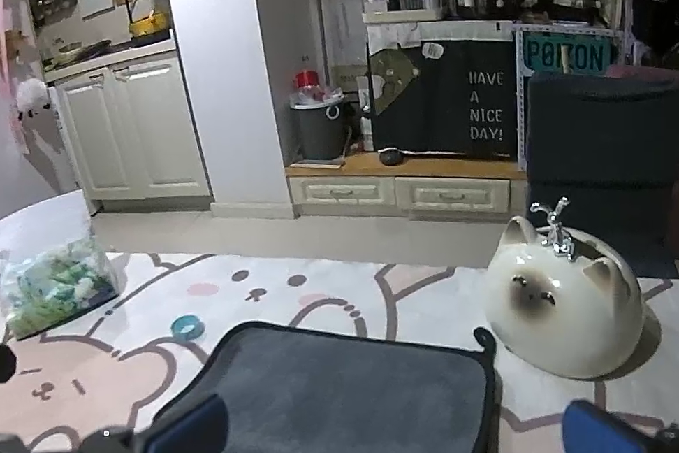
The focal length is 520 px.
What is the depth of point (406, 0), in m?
1.870
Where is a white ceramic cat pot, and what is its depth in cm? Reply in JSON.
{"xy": [565, 303], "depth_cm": 45.3}
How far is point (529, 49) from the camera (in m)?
1.781
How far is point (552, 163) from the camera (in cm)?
114.7
